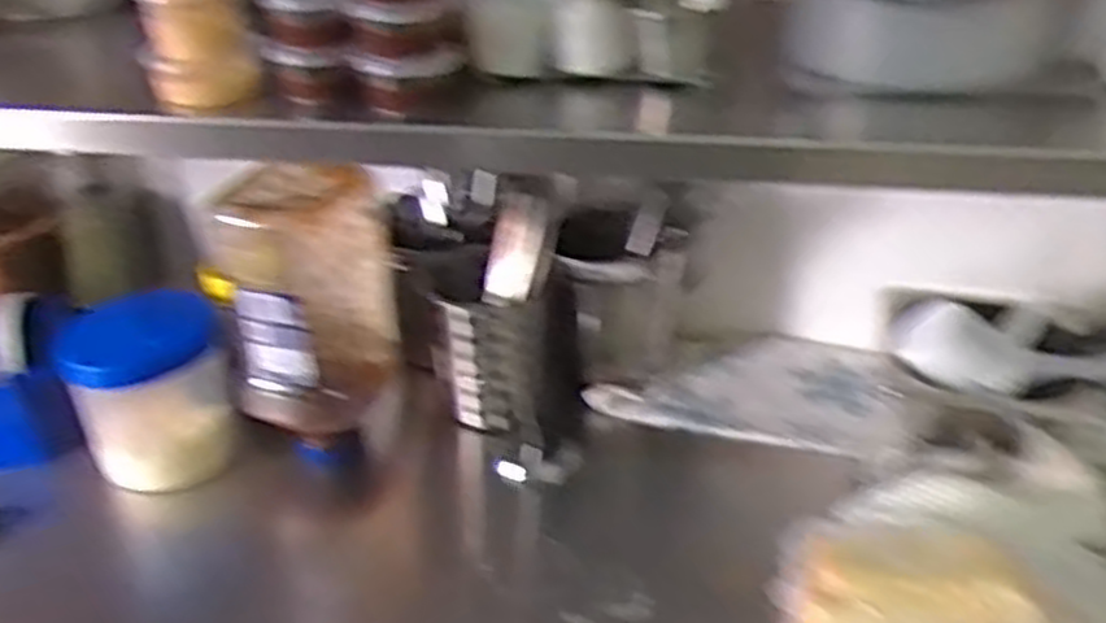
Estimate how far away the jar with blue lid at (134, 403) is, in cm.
79.4
